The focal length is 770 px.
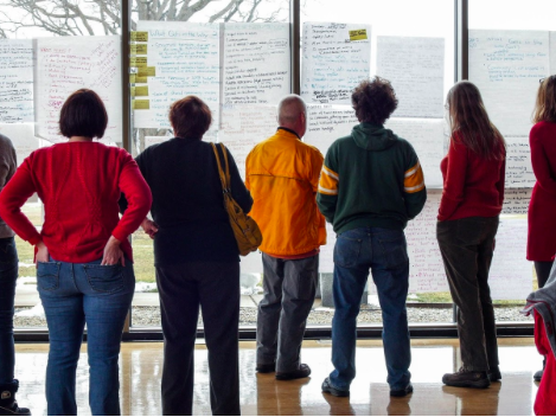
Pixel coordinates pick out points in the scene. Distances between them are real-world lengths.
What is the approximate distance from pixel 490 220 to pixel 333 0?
1897mm

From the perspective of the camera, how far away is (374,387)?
12.5 feet

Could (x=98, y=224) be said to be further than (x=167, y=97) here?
No

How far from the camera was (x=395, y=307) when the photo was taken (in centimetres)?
358

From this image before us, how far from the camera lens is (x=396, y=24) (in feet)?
16.2

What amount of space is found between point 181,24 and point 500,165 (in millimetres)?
2186

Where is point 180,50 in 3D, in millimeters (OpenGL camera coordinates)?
(-613, 998, -4800)

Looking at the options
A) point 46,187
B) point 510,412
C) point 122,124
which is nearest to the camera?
point 46,187

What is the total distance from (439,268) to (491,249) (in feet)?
3.73

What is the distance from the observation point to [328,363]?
14.0 ft

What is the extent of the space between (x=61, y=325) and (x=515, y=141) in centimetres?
337

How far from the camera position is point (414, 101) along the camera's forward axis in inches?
195

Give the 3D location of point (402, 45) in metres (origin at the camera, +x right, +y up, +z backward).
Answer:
(0.80, 1.05, -4.95)

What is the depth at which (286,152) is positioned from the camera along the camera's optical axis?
12.6 feet

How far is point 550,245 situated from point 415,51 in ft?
5.48

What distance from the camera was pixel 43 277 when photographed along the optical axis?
2.74m

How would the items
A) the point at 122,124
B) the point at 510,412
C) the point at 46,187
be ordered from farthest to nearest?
the point at 122,124, the point at 510,412, the point at 46,187

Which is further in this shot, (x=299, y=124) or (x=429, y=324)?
(x=429, y=324)

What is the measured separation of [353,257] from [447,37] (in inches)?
84.7

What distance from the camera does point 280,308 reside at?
404 centimetres

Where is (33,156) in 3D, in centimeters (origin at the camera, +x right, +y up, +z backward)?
(-89, 19, -275)

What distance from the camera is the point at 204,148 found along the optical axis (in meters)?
3.01

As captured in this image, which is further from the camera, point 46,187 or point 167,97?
point 167,97
